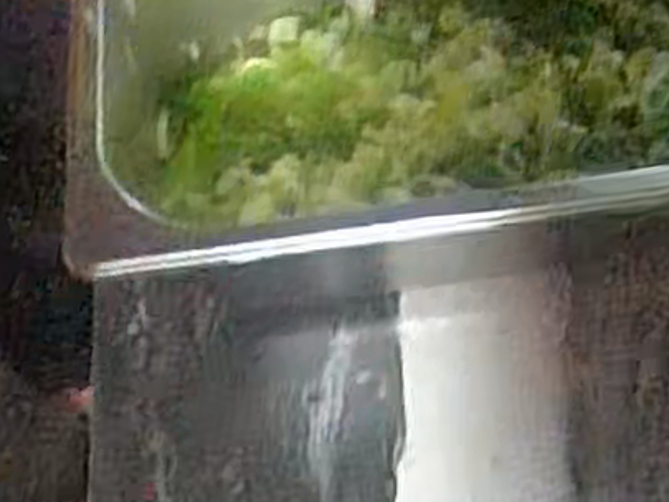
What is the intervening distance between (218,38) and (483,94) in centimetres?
12.8

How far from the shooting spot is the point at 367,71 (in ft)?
1.60

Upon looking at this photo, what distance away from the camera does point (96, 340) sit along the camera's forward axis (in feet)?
1.58

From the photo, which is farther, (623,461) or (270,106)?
(270,106)

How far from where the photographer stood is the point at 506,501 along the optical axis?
437 mm

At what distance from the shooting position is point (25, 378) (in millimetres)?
478

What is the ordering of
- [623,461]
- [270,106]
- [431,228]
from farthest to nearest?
[270,106]
[623,461]
[431,228]

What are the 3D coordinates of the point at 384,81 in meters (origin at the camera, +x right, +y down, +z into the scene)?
(0.020, -0.068, 0.482)

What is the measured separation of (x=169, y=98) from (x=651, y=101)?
0.20 metres

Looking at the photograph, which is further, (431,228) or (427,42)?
(427,42)

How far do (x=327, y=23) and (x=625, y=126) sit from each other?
131 millimetres

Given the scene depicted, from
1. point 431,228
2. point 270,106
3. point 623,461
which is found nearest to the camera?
point 431,228

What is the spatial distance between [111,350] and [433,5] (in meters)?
0.19

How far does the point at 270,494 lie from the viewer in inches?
17.60

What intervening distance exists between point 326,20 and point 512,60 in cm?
8.0

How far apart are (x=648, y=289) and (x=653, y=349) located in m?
0.02

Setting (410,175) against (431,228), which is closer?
(431,228)

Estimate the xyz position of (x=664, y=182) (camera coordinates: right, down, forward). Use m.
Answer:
(0.106, -0.022, 0.384)

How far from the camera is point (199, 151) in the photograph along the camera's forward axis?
479 mm

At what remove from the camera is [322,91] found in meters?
0.48

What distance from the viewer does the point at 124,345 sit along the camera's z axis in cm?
48.0

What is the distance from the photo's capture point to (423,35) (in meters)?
0.49

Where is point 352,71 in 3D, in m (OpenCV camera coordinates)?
(0.007, -0.072, 0.488)
